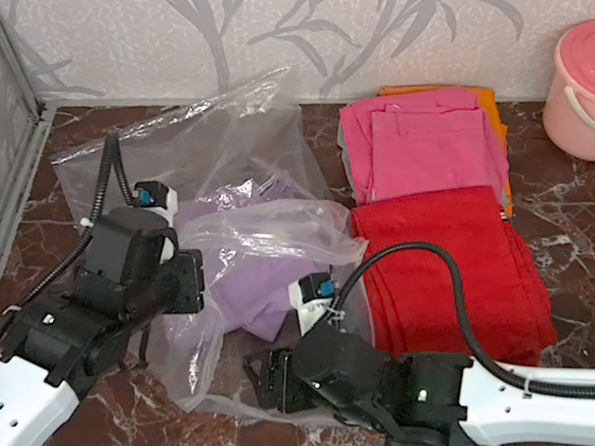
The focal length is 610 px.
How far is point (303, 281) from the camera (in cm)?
70.7
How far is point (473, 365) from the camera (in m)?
0.553
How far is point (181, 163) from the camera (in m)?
1.067
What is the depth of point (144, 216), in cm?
59.2
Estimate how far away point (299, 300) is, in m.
0.704
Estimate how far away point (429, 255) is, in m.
0.675
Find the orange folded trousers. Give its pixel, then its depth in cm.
(493, 115), 114.6 cm
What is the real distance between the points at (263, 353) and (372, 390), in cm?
15.9
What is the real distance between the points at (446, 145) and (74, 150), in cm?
67.5
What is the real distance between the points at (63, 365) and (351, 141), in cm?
67.8
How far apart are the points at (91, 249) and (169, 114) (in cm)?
65.1
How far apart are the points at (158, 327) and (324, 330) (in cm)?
35.1
